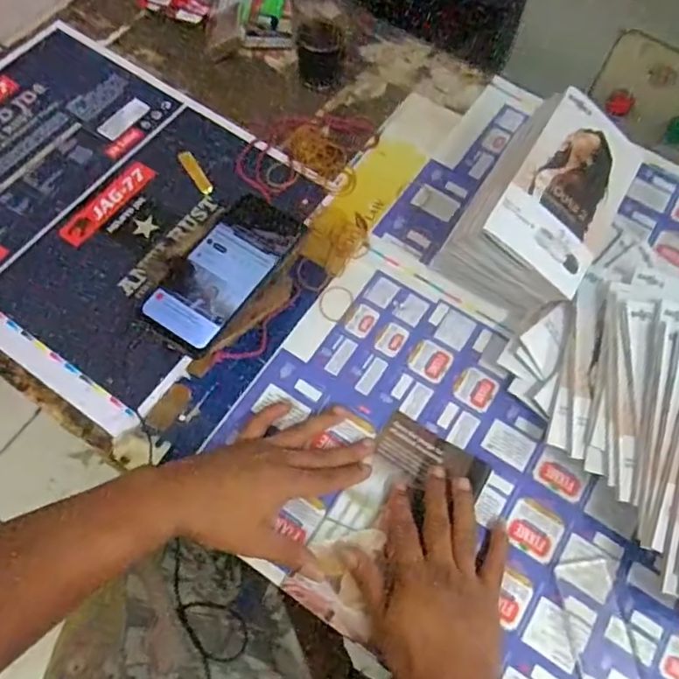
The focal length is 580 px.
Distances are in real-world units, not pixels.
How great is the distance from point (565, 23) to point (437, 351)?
16.60 inches

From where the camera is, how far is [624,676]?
442 millimetres

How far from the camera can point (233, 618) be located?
18.53 inches

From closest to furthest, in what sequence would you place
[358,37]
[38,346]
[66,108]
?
[38,346] → [66,108] → [358,37]

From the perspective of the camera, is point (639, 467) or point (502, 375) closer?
point (639, 467)

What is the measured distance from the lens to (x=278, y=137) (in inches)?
25.52

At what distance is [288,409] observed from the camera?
51.5cm

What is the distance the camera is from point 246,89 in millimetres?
704

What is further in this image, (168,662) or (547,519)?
(547,519)

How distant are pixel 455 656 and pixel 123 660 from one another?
24.4 cm

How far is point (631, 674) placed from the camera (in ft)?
1.46

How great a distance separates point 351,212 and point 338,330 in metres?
0.14

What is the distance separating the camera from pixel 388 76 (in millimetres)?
705

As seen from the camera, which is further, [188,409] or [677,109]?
[677,109]

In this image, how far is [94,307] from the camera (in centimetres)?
55.9

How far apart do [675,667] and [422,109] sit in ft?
1.92

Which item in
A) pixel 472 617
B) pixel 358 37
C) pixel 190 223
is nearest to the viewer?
pixel 472 617

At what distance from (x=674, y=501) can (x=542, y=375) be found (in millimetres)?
140

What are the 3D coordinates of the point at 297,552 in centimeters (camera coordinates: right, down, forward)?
(-3.2, 16.5, 44.9)

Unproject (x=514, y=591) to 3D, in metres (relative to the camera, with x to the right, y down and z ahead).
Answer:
(0.141, 0.203, 0.467)

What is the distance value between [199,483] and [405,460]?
0.18 meters

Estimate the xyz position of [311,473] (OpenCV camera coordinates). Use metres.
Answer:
(-0.023, 0.108, 0.465)

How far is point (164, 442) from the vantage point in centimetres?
50.4
